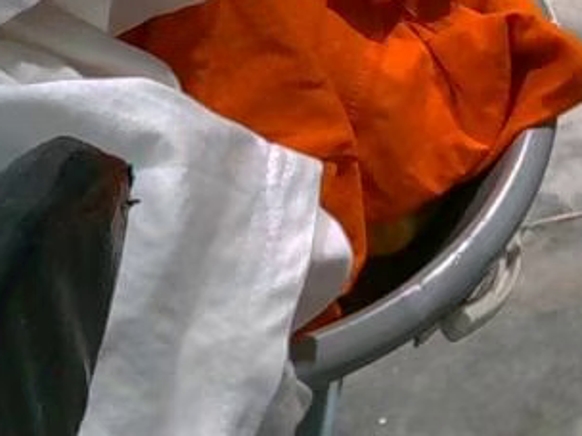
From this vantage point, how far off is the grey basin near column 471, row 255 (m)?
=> 0.270m
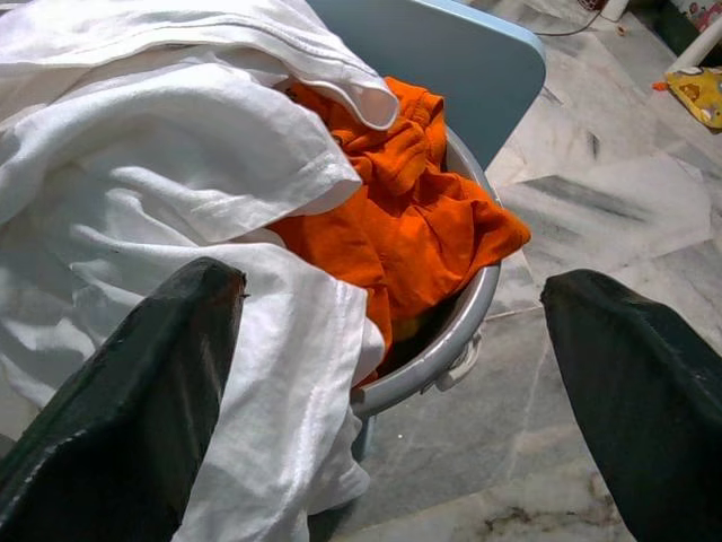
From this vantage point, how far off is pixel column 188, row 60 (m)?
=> 0.223m
